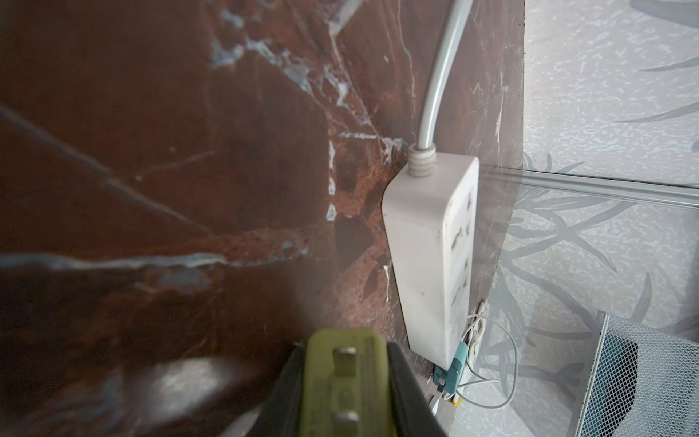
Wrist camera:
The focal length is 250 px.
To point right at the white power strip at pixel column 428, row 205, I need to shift 35 mm to the right and 44 mm up.
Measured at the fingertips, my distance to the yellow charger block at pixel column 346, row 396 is 22 mm.
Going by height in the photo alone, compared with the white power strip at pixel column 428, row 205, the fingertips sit lower.
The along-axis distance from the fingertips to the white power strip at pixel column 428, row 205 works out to 35 mm.
